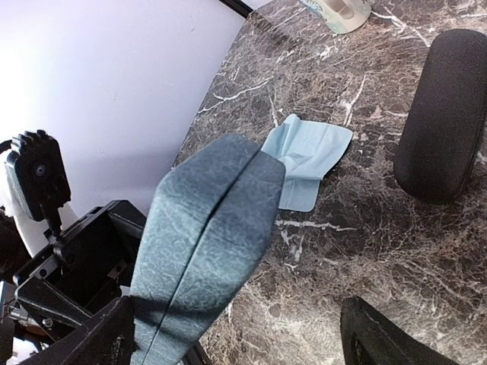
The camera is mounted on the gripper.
What's the straight-line gap from fingertip to the fabric seen at [207, 236]? Report lengths in centimeters. Leave out the unit.
=> 4.7
Tell me whether the jaws would still fall short of the pale blue cleaning cloth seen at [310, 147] once pushed 10cm along their axis.
=> yes
right shift needed to reach the pale blue cleaning cloth?
=> yes
